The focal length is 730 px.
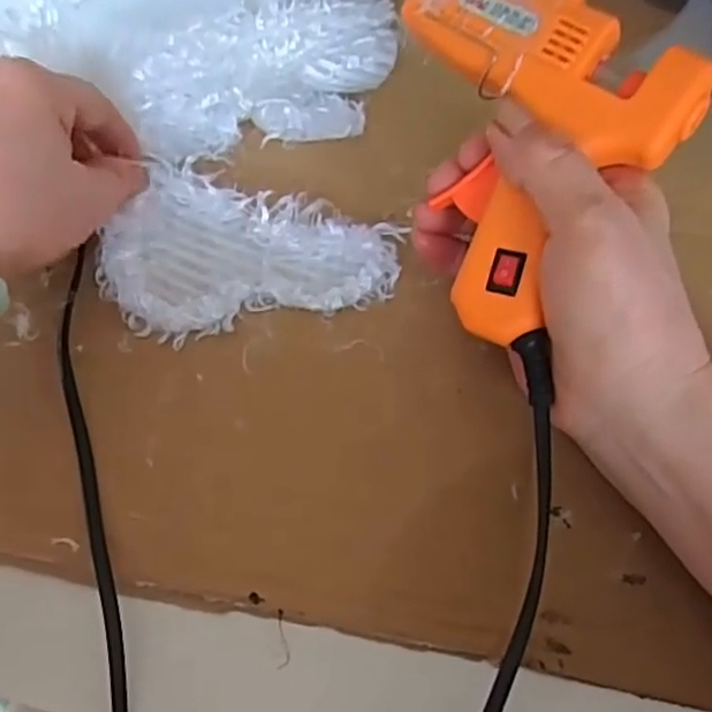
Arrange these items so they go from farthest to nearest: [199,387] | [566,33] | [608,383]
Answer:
[199,387] → [566,33] → [608,383]

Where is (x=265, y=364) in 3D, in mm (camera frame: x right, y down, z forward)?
(-37, 4, 300)

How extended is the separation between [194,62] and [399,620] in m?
0.26

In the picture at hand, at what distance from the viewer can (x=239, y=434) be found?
28.5 cm

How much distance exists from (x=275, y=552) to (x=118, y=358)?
106mm

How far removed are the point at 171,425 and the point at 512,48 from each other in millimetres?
185

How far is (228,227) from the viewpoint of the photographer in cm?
33.3

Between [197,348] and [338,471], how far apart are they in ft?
0.26

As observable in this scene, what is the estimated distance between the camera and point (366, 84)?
370mm

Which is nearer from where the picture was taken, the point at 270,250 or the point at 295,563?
the point at 295,563

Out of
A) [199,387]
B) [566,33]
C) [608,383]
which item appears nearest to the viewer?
[608,383]

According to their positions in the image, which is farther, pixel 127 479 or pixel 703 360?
pixel 127 479

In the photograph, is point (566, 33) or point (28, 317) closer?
point (566, 33)

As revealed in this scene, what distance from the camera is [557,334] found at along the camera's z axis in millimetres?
246

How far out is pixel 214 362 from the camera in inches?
11.83

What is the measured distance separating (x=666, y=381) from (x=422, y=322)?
0.351ft

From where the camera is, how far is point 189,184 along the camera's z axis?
0.34 meters

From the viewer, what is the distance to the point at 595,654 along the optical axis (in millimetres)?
244

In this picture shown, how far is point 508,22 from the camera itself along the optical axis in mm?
266

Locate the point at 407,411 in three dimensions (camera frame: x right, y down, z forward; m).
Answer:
(0.020, 0.022, 0.287)

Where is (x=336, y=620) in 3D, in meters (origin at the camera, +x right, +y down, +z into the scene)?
(-0.007, 0.093, 0.252)

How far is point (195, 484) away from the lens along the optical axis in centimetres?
27.7

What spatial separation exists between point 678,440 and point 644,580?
60 millimetres
